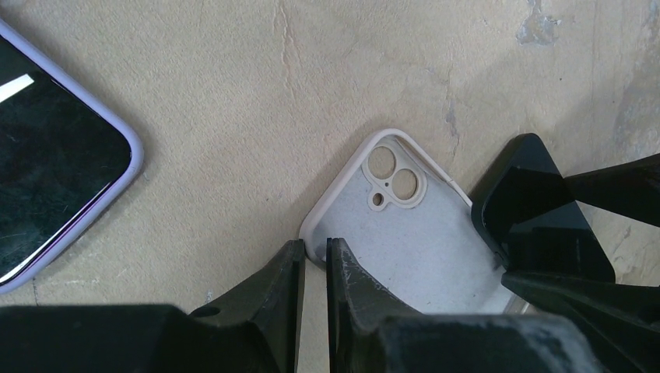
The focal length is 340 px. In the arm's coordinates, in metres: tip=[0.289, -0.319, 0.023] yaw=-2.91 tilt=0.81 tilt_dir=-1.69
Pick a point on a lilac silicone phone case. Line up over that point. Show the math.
Lilac silicone phone case: at (54, 249)
Going straight down, the gripper lands at: (309, 239)
Gap right in the picture ~ -0.095 m
Gap up in the picture ~ 0.006 m (measured in the arm's xy plane; from this camera angle, the point appears below the landing spot)
Picture right, in the arm's axes = (cos(yaw), sin(yaw)) = (cos(-2.91), sin(-2.91)) = (-0.973, -0.230)
Picture up, in the arm's axes = (-sin(yaw), cos(yaw)) = (0.230, -0.973)
Move = gap right * picture right + gap up * picture up = -0.095 * (-0.973, -0.230) + 0.006 * (0.230, -0.973) = (0.094, 0.016) m
New position = tip + move = (0.289, -0.319) + (0.094, 0.016) = (0.383, -0.303) m
Length of the move = sqrt(0.094**2 + 0.016**2) = 0.095 m
Already lined up (within 0.02 m)? 0.095 >= 0.02, so no
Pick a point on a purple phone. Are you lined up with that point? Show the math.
Purple phone: at (69, 145)
Going straight down, the gripper lands at: (309, 239)
Gap right in the picture ~ -0.089 m
Gap up in the picture ~ 0.042 m
Picture right, in the arm's axes = (cos(yaw), sin(yaw)) = (cos(-2.91), sin(-2.91)) = (-0.973, -0.230)
Picture up, in the arm's axes = (-sin(yaw), cos(yaw)) = (0.230, -0.973)
Move = gap right * picture right + gap up * picture up = -0.089 * (-0.973, -0.230) + 0.042 * (0.230, -0.973) = (0.096, -0.020) m
New position = tip + move = (0.289, -0.319) + (0.096, -0.020) = (0.385, -0.339) m
Length of the move = sqrt(0.096**2 + (-0.020)**2) = 0.098 m
Lined up (within 0.02 m)? 0.098 >= 0.02, so no
